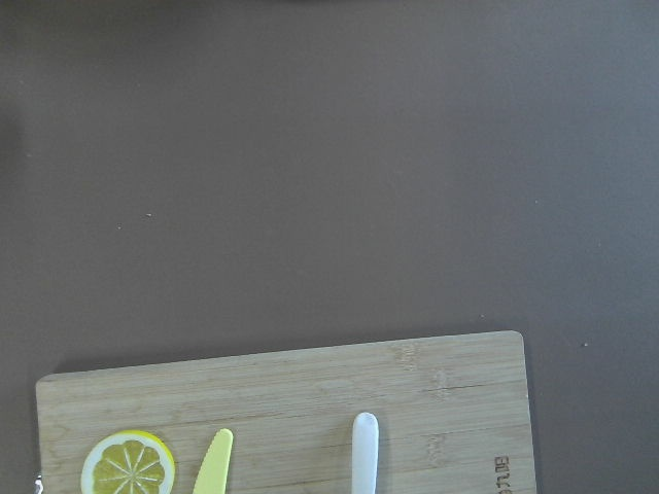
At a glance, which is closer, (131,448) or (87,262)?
(131,448)

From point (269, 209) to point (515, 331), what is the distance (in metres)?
0.199

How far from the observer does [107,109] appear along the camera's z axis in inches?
13.31

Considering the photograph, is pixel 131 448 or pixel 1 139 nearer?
pixel 131 448

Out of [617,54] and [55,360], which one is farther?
[617,54]

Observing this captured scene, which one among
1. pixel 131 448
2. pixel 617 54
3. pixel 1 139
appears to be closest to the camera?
pixel 131 448

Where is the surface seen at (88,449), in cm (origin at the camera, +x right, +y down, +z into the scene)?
(-15.8, 13.0, 31.1)

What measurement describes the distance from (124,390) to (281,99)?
0.229 m

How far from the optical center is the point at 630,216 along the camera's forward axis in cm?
37.1

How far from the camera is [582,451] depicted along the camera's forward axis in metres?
0.357

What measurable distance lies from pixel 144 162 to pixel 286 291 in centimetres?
13.6

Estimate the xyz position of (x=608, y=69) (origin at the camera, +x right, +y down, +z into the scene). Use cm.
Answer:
(21.9, -14.2, 37.5)

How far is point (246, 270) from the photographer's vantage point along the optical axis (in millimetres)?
342

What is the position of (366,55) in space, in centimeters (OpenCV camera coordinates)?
(2.7, -14.6, 35.8)

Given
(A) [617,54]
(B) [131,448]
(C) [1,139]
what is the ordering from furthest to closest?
(A) [617,54], (C) [1,139], (B) [131,448]

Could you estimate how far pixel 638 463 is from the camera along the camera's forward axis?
1.183 feet

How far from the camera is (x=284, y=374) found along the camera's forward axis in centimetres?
32.5

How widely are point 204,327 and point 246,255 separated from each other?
0.058m

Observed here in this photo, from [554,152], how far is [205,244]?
0.272 meters

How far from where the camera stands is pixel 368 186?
13.91 inches

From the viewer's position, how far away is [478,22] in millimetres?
368

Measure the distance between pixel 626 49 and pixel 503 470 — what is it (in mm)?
337

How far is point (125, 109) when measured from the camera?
1.113 ft
